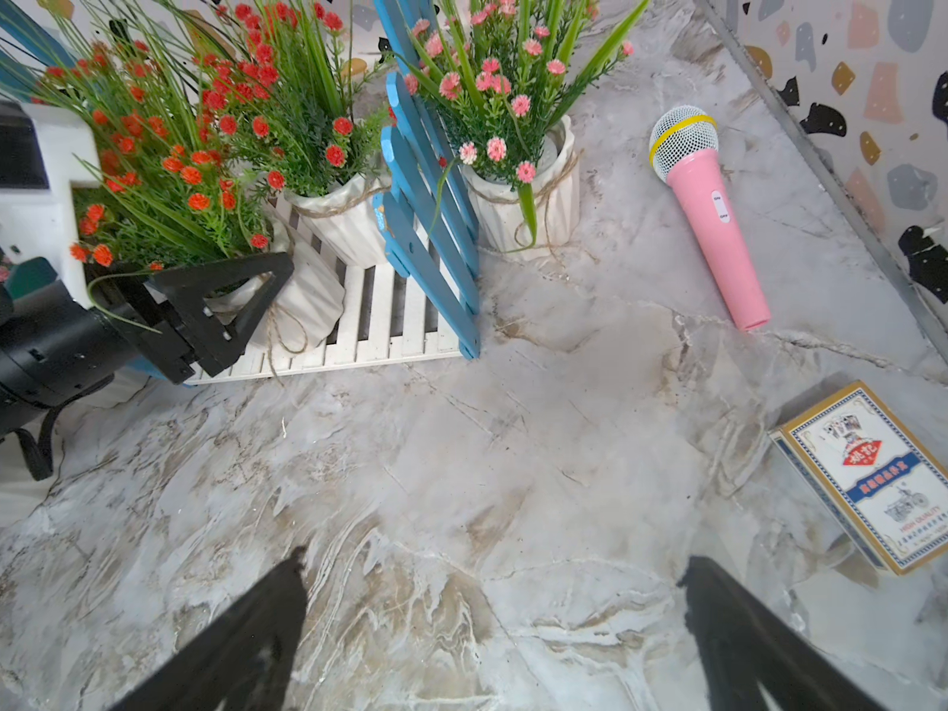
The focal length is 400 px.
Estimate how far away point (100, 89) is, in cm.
24.7
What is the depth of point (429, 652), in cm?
26.7
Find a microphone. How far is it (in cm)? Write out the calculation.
Pixel: (684, 137)
Endpoints: (673, 109), (734, 321)
Apparent size = sqrt((734 - 673)^2 + (321 - 109)^2) = 221 px
True size ≈ 16.0 cm
Distance = focal length * true size / apparent size = 400 * 16.0 / 221 = 29.0 cm
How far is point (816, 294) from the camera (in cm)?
28.8
